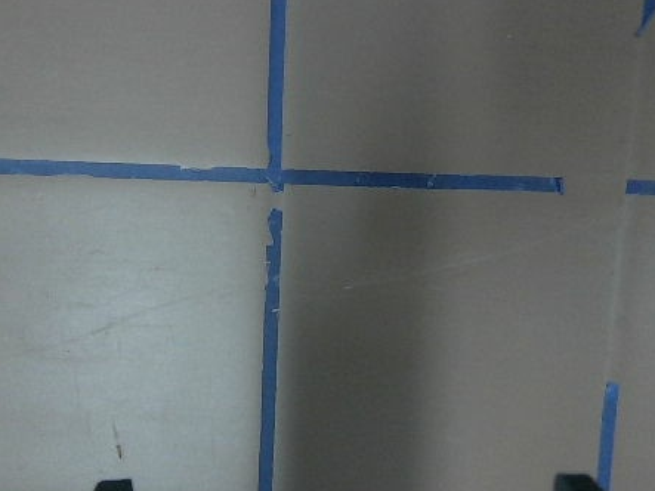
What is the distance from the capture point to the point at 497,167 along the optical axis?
468mm

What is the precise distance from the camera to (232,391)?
0.473 meters

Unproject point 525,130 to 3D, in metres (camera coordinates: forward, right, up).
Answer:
(0.466, 0.132, 0.076)

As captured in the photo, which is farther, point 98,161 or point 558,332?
point 558,332

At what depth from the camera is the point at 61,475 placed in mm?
471

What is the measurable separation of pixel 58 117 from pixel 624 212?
0.384m

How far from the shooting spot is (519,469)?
1.628 feet

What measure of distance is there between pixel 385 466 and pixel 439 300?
0.408 feet

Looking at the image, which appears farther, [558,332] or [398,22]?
[558,332]

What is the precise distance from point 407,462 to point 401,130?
0.231 m

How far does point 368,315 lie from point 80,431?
216mm

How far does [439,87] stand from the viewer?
0.458m

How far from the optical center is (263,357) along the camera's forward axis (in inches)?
18.57

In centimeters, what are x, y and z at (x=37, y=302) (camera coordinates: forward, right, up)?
(45.4, -19.6, -3.9)

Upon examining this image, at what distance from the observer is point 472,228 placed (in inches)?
18.56

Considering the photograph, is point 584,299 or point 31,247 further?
point 584,299

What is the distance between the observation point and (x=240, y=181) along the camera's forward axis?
45.5 cm

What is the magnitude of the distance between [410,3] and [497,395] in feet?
0.895

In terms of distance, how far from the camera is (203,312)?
464 millimetres

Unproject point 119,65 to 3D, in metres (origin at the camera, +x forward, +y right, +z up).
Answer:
(0.440, -0.136, 0.117)

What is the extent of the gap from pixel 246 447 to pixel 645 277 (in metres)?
0.300
